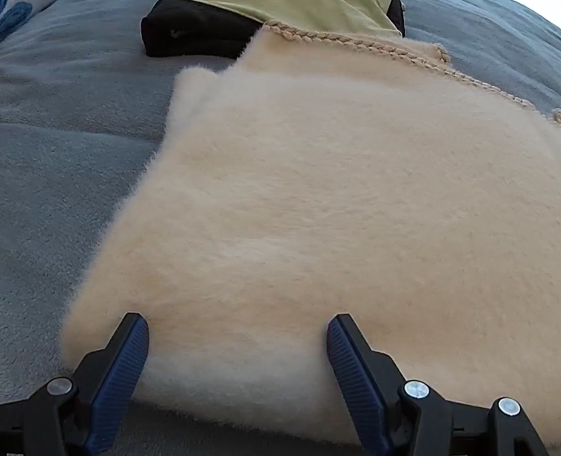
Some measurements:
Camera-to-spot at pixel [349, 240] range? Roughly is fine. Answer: 14 cm.
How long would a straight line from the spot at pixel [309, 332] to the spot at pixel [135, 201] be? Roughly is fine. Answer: 9 cm.
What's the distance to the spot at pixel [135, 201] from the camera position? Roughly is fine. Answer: 13 cm.
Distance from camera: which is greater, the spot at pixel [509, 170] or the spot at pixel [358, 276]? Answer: The spot at pixel [509, 170].
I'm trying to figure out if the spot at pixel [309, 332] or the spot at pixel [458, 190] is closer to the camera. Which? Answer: The spot at pixel [309, 332].
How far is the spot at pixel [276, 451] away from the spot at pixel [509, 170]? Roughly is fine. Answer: 20 cm.
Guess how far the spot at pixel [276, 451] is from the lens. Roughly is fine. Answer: 10 cm.
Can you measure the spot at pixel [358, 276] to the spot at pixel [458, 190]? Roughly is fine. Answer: 8 cm.
